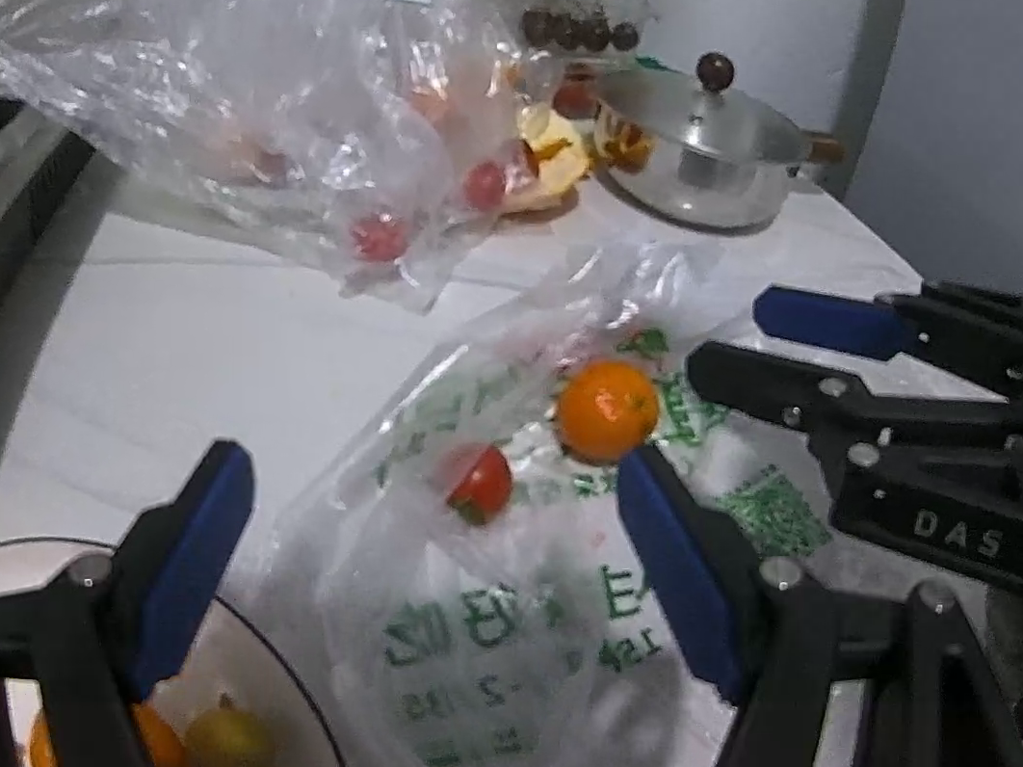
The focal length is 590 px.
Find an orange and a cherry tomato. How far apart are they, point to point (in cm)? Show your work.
Orange: at (607, 409), depth ~ 21.2 cm
Cherry tomato: at (484, 492), depth ~ 19.3 cm
Gap in the image plane ~ 5.4 cm
Depth gap = 21.2 - 19.3 = 1.9 cm
Distance = sqrt(gap in the image plane**2 + depth gap**2) = sqrt(5.4**2 + 1.9**2) = 5.7 cm
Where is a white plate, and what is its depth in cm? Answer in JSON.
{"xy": [13, 567], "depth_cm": 14.3}
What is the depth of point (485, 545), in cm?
19.5
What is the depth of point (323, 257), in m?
0.319
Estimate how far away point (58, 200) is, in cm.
34.7
